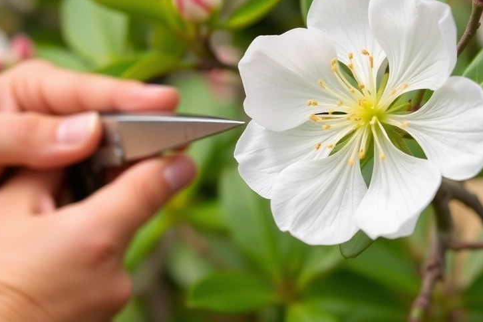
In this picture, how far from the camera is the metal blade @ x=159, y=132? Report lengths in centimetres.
It's 44.1cm away.
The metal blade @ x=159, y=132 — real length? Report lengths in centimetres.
It comes to about 6.8cm.
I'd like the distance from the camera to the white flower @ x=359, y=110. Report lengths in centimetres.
I'd estimate 37.2cm.
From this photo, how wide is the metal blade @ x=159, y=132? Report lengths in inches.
About 0.7in.
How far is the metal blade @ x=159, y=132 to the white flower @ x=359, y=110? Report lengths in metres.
Looks like 0.110m.
